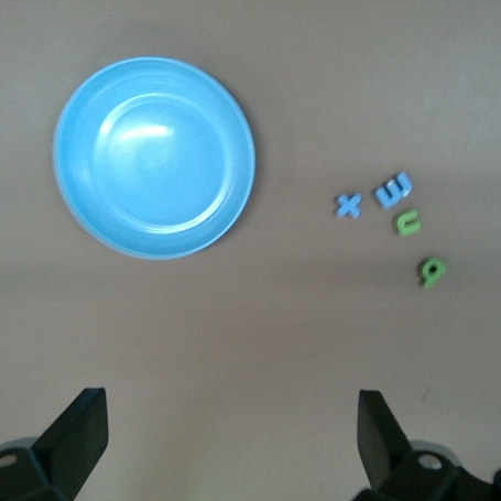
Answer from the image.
More than 10 cm wide: is that true of the blue plate located at column 156, row 153? -> yes
